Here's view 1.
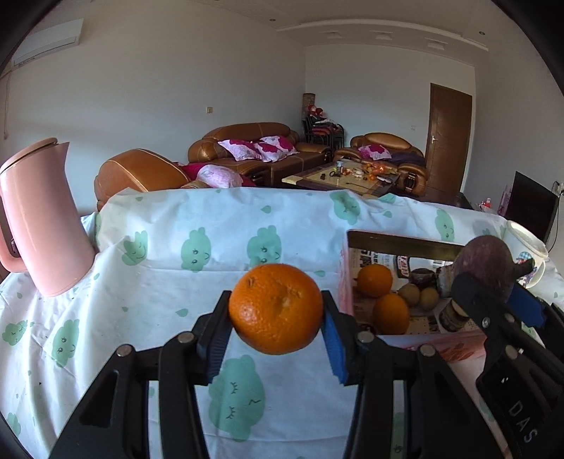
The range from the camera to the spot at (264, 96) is 3.02 m.
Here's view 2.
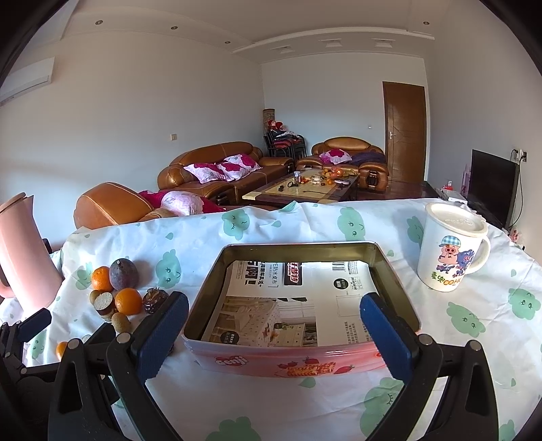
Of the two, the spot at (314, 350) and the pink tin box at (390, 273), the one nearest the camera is the spot at (314, 350).
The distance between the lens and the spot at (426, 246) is 0.22 m.
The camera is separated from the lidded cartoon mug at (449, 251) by 0.18 m.
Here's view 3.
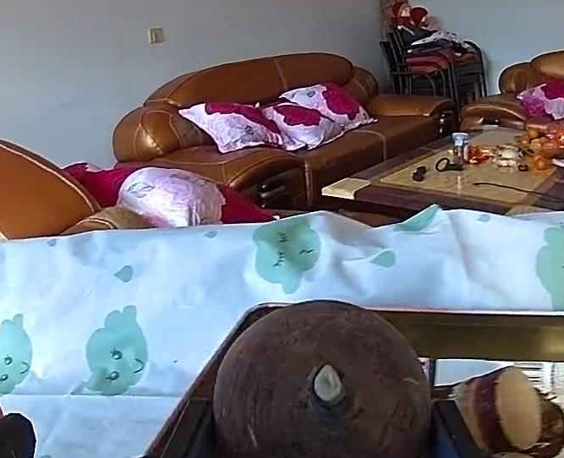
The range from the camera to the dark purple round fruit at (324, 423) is 0.09 m.
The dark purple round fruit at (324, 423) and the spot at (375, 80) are 4.15 m apart.
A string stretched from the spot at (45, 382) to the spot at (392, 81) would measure 4.34 m.
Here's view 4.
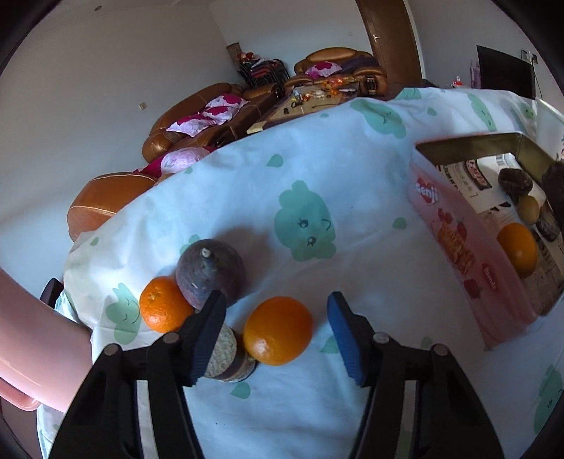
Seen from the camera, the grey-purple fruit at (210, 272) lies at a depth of 0.13 m.
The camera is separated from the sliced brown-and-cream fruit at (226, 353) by 0.10 m.
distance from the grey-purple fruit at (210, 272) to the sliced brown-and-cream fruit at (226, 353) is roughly 0.05 m
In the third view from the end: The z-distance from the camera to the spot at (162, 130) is 2.25 m.
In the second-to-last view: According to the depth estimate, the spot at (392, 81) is 4.28 m from the camera.
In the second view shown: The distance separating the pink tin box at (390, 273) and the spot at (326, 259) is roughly 0.09 m.
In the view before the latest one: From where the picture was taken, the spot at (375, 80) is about 3.99 m away.
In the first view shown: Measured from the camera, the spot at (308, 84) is 3.75 m away.
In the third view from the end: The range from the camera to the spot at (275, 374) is 0.15 m.
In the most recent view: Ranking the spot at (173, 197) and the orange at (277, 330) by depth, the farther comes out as the spot at (173, 197).
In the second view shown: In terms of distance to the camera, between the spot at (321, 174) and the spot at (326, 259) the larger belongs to the spot at (321, 174).
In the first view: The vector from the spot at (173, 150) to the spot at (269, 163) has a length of 1.17 m.
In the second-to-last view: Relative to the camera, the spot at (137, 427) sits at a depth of 0.26 m.
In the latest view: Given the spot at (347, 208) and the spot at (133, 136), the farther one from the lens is the spot at (133, 136).
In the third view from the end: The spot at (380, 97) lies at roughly 3.11 m from the camera.
